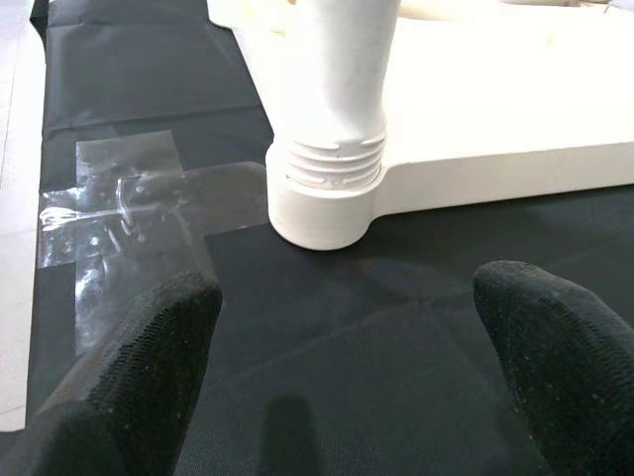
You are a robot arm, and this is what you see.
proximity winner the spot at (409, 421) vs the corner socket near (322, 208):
the spot at (409, 421)
